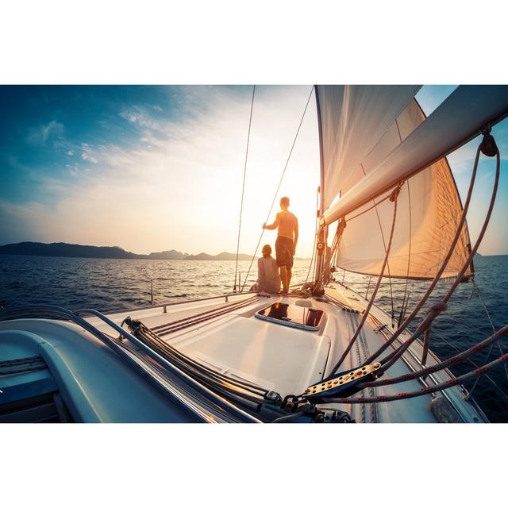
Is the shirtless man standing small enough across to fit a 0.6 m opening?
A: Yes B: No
A: Yes
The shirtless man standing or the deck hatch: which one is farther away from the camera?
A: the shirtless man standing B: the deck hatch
A: the shirtless man standing
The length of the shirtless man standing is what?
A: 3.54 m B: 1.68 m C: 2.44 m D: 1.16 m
B: 1.68 m
